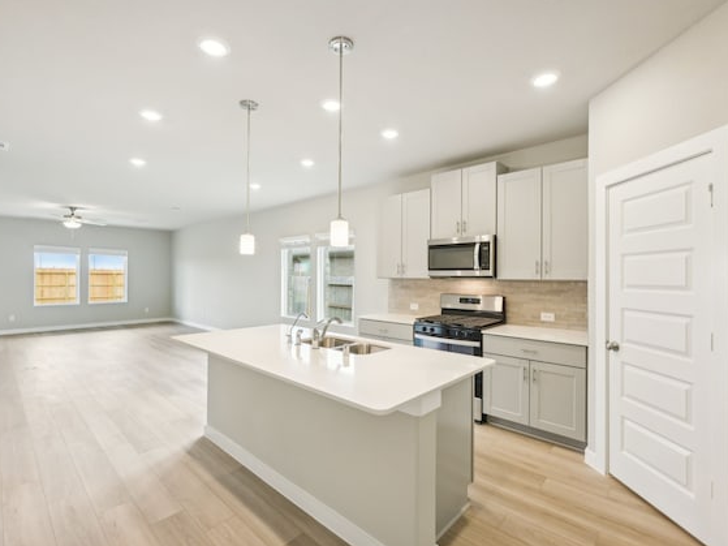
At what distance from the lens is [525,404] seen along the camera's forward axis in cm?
322

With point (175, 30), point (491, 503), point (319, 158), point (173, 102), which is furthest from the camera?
point (319, 158)

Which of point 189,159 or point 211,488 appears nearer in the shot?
point 211,488

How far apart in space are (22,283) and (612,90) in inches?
441

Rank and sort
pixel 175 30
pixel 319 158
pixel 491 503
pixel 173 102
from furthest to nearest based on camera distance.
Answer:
pixel 319 158
pixel 173 102
pixel 491 503
pixel 175 30

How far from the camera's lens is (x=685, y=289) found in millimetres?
2058

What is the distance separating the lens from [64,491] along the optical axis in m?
2.35

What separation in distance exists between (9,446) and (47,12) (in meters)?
3.24

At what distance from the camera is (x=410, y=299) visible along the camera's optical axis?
15.8ft

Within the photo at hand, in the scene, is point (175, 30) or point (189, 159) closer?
point (175, 30)

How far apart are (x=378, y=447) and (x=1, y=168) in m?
5.60

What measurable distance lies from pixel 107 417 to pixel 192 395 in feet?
2.78

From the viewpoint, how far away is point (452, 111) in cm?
295

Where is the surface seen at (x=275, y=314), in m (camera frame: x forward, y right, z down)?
(6.97, -1.70, 0.80)

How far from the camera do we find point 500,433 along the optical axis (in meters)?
3.33

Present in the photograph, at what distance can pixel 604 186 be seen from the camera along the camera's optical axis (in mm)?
2617

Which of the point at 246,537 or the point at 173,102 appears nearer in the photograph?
the point at 246,537

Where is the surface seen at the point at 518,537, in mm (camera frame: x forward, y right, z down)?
(2011, 840, 1437)

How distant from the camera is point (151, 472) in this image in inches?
102

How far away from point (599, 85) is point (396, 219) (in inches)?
94.2

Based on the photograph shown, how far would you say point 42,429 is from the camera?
3.29m

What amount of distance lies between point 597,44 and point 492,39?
62cm

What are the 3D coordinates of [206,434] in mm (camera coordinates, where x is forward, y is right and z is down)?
(3183, -1382, 1414)
